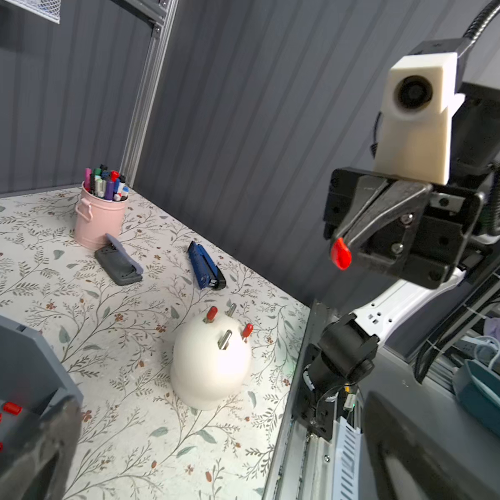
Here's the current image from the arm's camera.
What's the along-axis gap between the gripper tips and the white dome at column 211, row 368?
Approx. 20.5 centimeters.
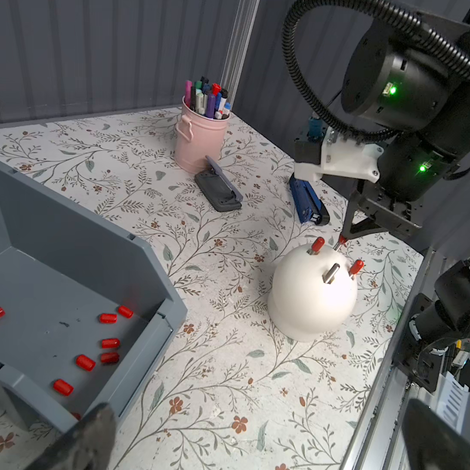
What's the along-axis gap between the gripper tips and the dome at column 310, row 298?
Approx. 24.0 centimeters.
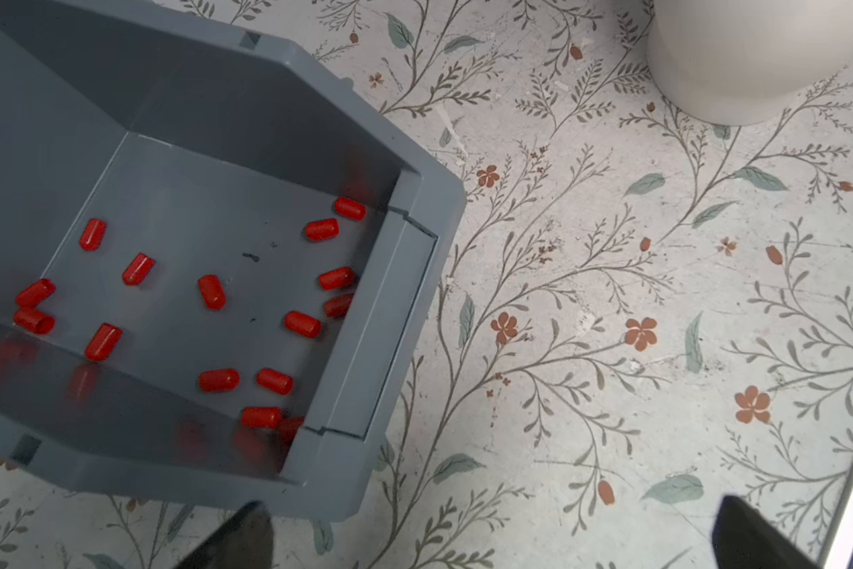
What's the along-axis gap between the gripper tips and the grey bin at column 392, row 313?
Approx. 10.7 centimeters.
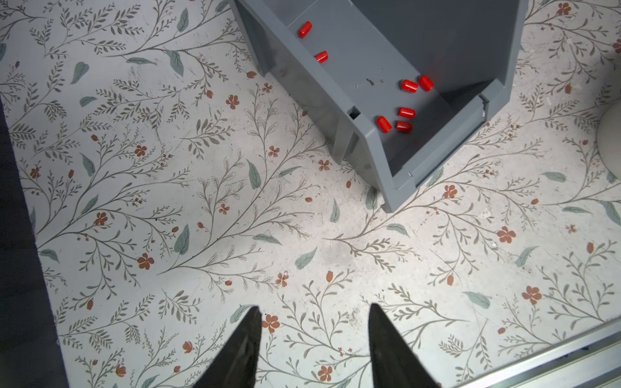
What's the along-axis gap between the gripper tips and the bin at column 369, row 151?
Approx. 8.6 centimeters.
